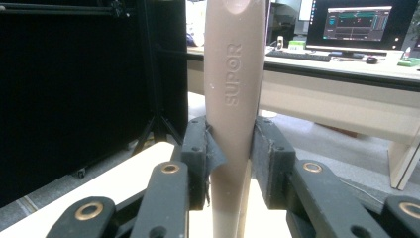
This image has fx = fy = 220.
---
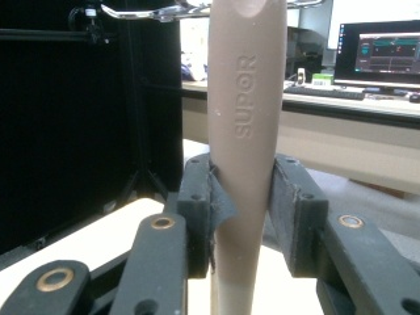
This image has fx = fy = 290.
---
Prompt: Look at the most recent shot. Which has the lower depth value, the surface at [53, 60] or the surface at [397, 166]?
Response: The surface at [53, 60] is nearer the lens.

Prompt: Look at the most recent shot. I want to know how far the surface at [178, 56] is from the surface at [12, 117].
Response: Somewhere around 0.734 m.

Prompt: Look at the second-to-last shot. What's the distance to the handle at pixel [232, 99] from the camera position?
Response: Depth: 0.089 m.

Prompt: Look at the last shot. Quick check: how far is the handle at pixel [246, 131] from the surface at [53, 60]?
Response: Around 1.342 m.

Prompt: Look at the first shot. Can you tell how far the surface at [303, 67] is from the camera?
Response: Estimated at 1.035 m.

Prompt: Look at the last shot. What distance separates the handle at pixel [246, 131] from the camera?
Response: I'd estimate 0.089 m.

